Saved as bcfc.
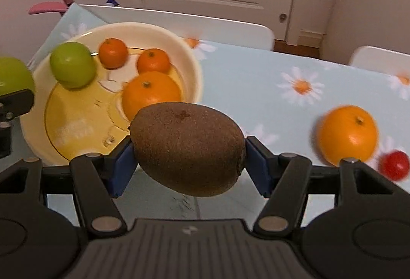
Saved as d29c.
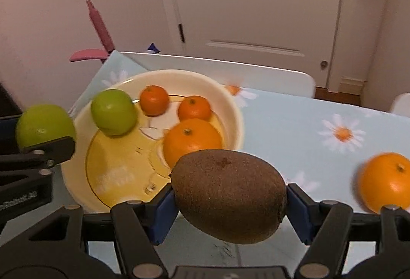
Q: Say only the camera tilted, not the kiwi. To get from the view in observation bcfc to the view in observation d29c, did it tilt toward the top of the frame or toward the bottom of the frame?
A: toward the top of the frame
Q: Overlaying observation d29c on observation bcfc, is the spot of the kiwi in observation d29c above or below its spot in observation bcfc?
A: below
